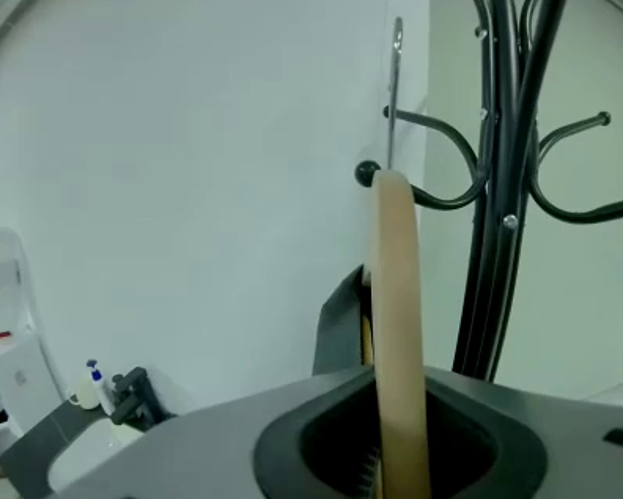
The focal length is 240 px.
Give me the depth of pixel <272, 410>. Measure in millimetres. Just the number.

70

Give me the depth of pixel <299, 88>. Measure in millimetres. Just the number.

444

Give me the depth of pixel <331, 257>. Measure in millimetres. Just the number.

466

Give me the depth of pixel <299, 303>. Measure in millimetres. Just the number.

492

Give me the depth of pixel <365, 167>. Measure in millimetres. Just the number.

175

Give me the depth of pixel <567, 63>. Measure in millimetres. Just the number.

353

